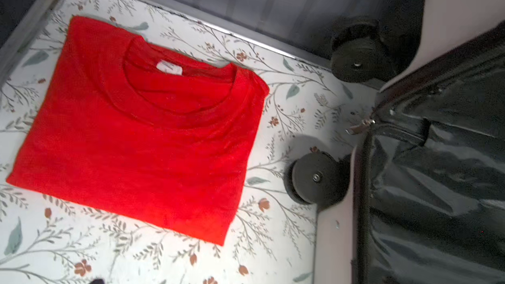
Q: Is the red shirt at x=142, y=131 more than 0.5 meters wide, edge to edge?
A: nope
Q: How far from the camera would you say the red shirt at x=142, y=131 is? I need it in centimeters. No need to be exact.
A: 32 centimeters
